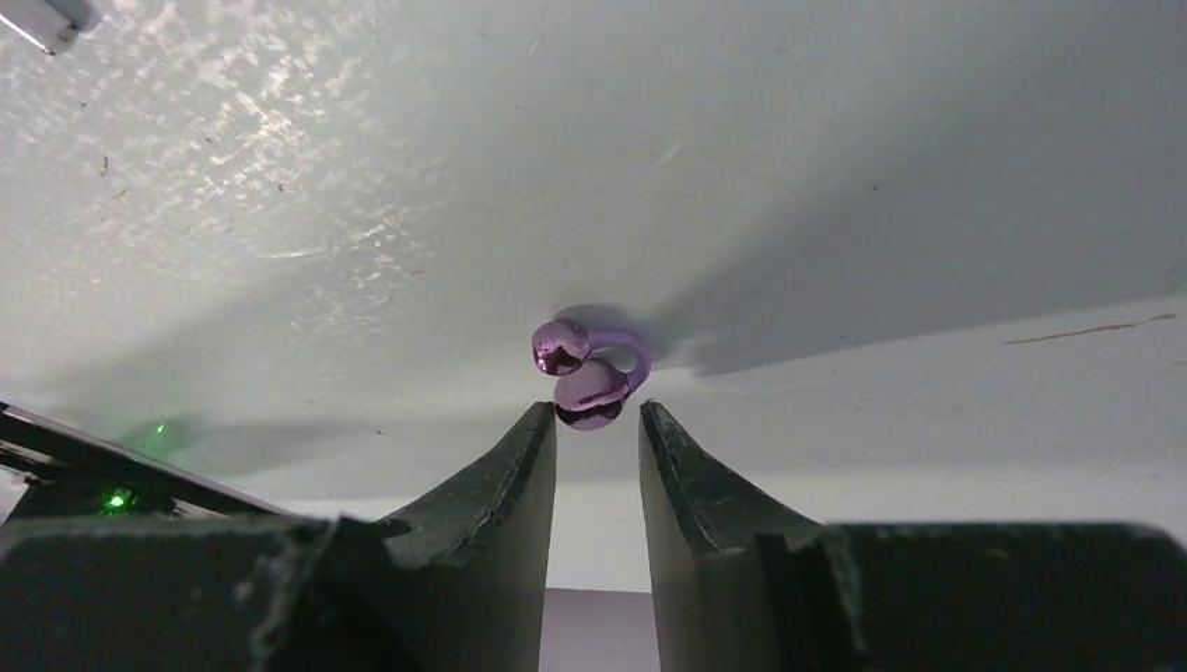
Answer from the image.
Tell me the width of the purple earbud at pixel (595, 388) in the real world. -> The purple earbud at pixel (595, 388): about 0.9 inches.
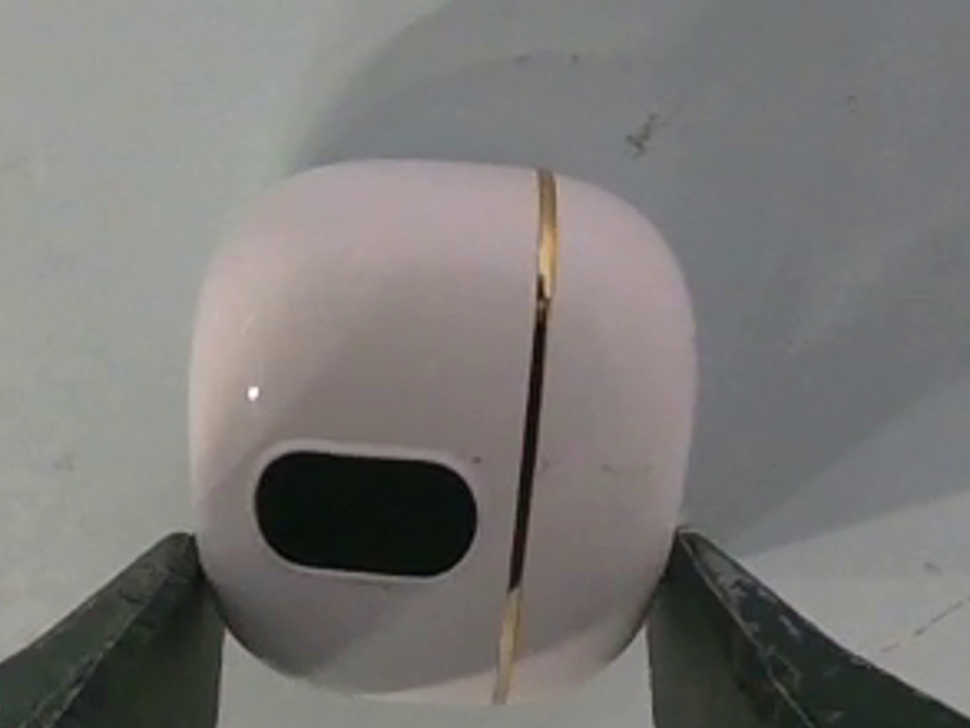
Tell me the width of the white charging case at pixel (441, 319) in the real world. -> The white charging case at pixel (441, 319): about 1.7 inches.
